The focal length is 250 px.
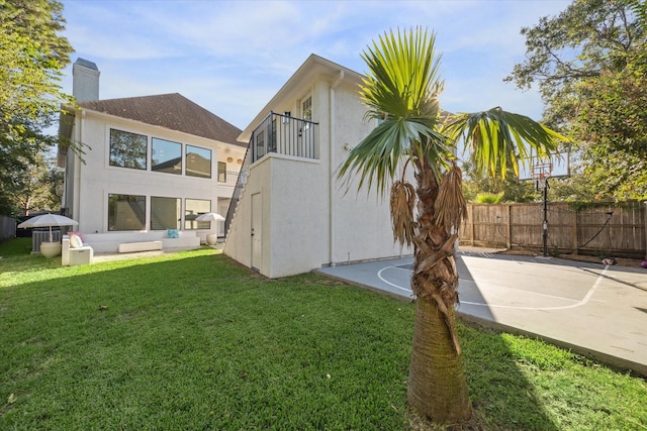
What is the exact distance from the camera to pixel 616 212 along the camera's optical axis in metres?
9.12

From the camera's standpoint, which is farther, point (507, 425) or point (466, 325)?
point (466, 325)

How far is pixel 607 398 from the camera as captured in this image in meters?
2.35

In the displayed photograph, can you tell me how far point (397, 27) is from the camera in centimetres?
224

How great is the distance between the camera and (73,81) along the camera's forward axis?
13969 millimetres

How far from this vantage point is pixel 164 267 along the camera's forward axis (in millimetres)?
8789

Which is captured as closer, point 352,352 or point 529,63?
point 352,352

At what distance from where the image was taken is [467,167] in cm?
210

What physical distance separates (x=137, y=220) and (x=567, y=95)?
23842 mm

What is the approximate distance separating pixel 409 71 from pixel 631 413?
354 centimetres

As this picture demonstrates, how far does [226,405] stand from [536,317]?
4502mm

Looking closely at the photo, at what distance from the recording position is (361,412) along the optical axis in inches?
88.5

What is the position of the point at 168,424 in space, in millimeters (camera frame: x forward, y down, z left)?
(2162, 1794, 1330)

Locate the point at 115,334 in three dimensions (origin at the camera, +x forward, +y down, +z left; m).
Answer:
(3.91, 1.85, 3.22)

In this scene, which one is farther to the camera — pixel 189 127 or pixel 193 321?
pixel 189 127

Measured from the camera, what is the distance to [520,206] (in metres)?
11.7

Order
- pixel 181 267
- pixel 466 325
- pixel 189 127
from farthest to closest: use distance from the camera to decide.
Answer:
1. pixel 189 127
2. pixel 181 267
3. pixel 466 325

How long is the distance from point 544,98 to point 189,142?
20949mm

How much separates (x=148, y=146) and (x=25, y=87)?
32.1ft

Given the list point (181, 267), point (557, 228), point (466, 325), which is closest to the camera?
point (466, 325)

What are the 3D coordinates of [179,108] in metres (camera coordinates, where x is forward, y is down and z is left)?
(17.67, -7.51, 10.09)

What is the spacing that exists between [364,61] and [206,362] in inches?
148

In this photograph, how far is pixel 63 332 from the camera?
3.99 metres
